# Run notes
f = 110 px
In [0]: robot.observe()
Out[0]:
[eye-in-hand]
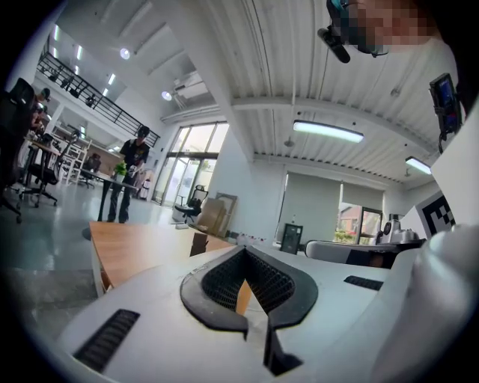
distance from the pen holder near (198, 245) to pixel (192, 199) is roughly 2.41 m
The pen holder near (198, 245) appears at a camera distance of 0.60 m.
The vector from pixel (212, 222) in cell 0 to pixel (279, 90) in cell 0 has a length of 3.19 m.
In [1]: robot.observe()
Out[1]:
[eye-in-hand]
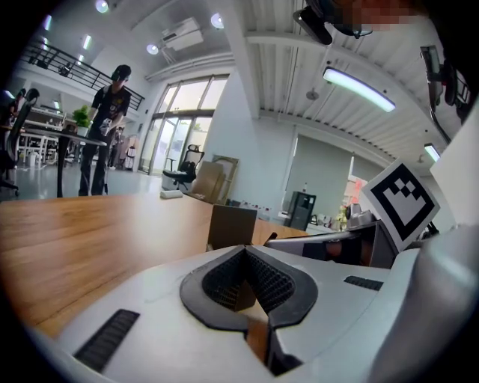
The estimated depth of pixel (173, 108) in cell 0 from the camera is 5.00 m.
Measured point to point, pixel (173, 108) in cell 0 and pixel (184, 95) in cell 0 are 1.78 m apart.
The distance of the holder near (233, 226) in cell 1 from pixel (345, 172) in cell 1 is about 3.57 m.
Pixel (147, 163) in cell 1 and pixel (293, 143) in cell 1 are 5.20 m apart.
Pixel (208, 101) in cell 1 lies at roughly 3.15 m from the camera.
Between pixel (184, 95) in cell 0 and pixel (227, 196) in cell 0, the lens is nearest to pixel (227, 196) in cell 0.
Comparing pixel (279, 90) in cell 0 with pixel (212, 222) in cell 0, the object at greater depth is pixel (212, 222) in cell 0.
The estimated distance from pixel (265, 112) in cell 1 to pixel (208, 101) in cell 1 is 2.12 m.
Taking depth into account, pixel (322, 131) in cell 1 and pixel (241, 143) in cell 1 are 2.07 m apart.
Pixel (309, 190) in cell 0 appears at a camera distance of 2.93 m.
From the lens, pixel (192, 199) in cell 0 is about 2.77 m away.
